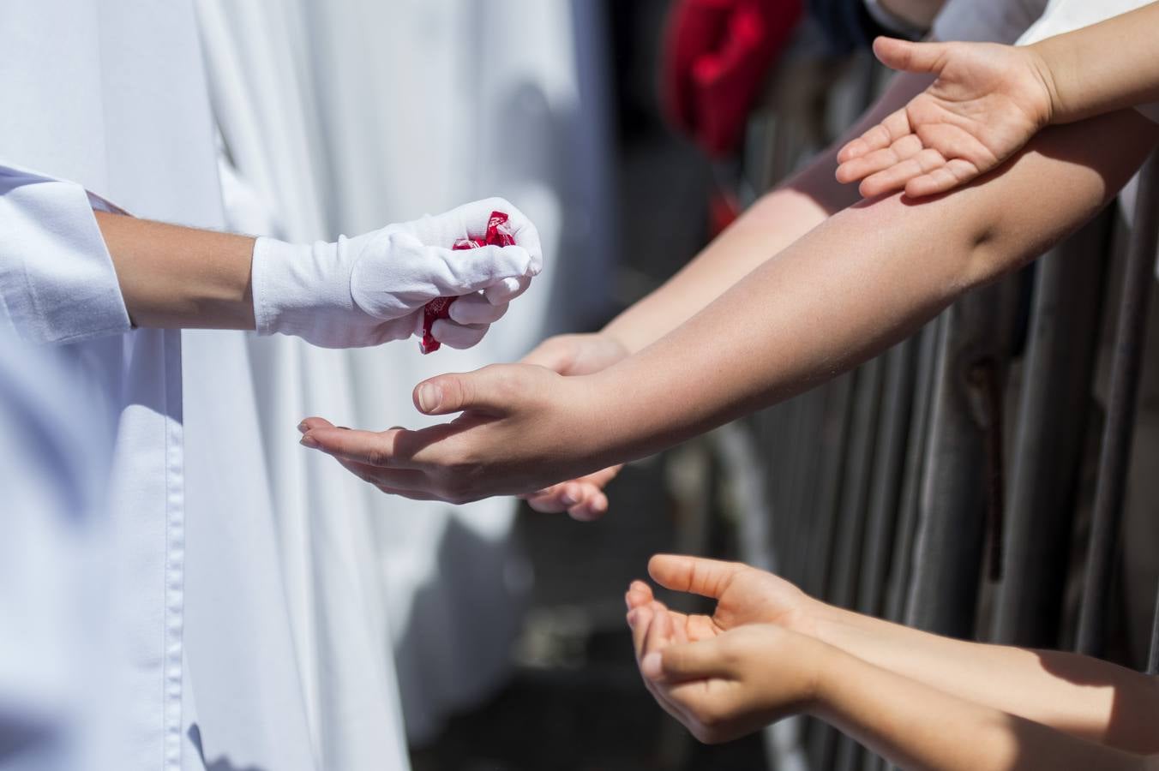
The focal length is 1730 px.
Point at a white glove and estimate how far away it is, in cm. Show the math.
Position in the image: (395, 279)
Edges: (254, 300), (542, 259)
Size in pixels = √((542 - 254)² + (300 - 259)²) = 291 px
Actual size ≈ 15.5 cm
Depth = focal length · actual size / size in pixels = 1730 · 15.5 / 291 = 92.1 cm
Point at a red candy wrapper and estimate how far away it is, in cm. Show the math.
Position in the image: (444, 303)
Edges: (418, 349), (503, 213)
Size in pixels = √((503 - 418)² + (349 - 213)²) = 160 px
Actual size ≈ 8.6 cm
Depth = focal length · actual size / size in pixels = 1730 · 8.6 / 160 = 93.0 cm
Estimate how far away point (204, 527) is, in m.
1.044
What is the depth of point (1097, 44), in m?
0.918
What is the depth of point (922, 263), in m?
0.939
